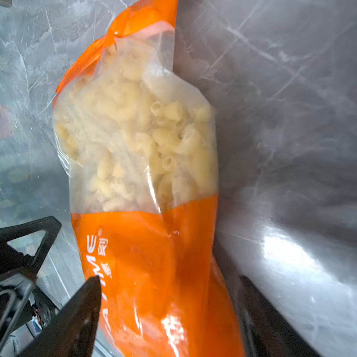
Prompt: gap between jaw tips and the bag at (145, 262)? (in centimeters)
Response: 2.8 centimeters

